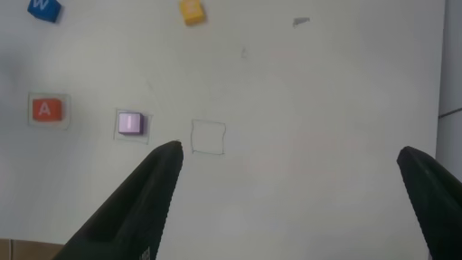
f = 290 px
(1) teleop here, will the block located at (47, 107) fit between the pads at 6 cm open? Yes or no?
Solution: Yes
